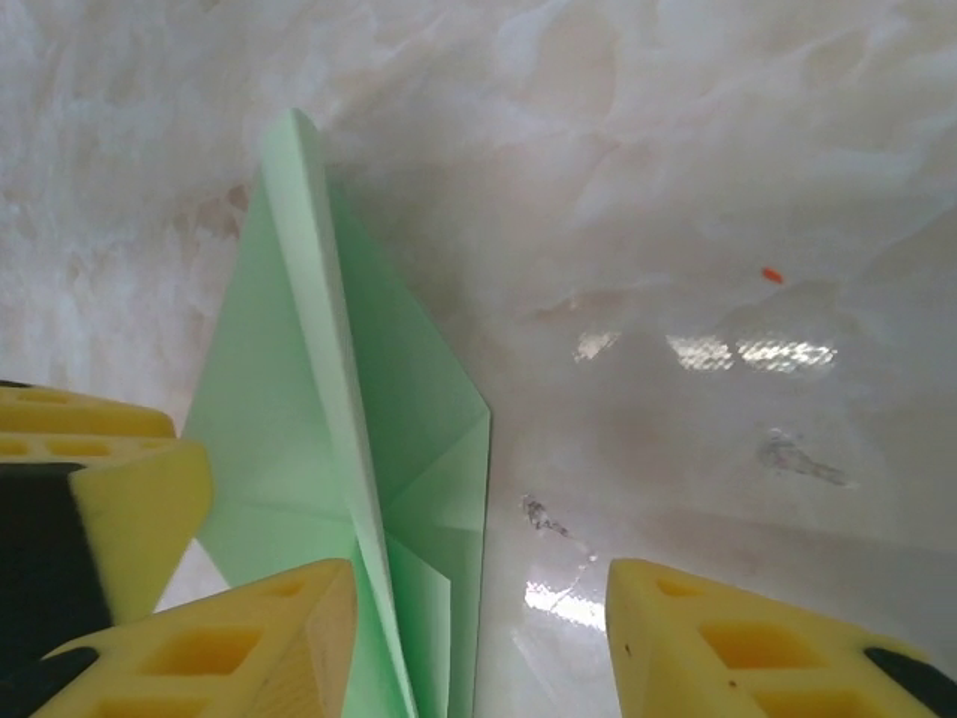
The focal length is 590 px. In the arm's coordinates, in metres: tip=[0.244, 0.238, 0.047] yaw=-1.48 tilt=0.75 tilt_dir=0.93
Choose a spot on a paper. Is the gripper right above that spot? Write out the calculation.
Paper: pixel (383, 418)
Where the gripper would land: (586, 533)
Offset right in the image ≈ -0.058 m
Offset up in the image ≈ 0.023 m
Image right, in the arm's axes = (cos(yaw), sin(yaw)) = (cos(-1.48), sin(-1.48)) = (0.091, -0.996)
Image up, in the arm's axes = (-sin(yaw), cos(yaw)) = (0.996, 0.091)
Move = offset right · image right + offset up · image up = -0.058 · (0.091, -0.996) + 0.023 · (0.996, 0.091) = (0.018, 0.060) m
Target = tip + move = (0.244, 0.238) + (0.018, 0.060) = (0.262, 0.298) m
Distance to move = √(0.018² + 0.060²) = 0.063 m
Lined up (within 0.02 m)? 0.063 ≥ 0.02, so no
